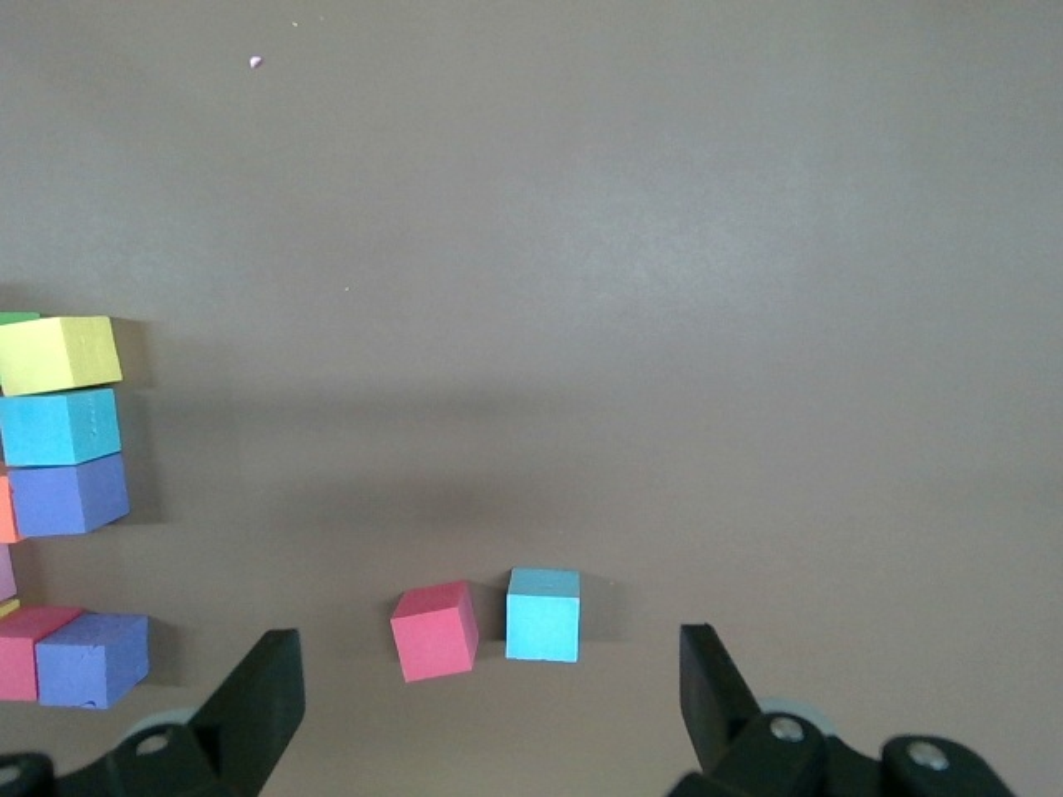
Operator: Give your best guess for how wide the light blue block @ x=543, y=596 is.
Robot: 6.0 centimeters
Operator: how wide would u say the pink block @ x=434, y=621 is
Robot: 7.0 centimeters
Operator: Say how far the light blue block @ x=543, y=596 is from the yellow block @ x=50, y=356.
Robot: 45.1 centimeters
